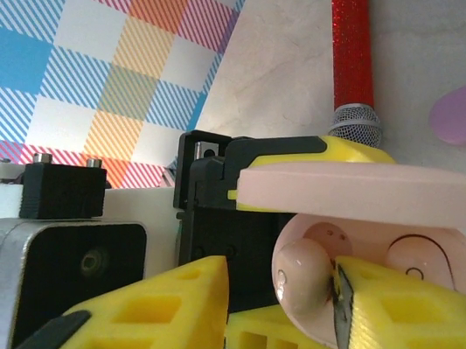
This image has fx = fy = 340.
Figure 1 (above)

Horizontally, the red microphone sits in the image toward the right.
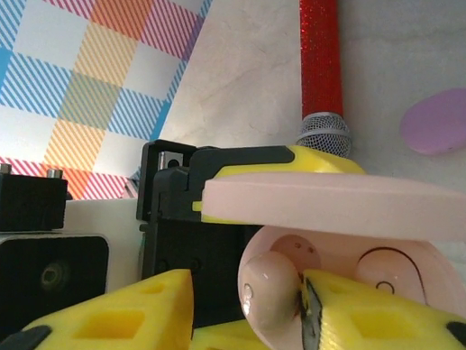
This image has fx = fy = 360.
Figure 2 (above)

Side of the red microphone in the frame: right.
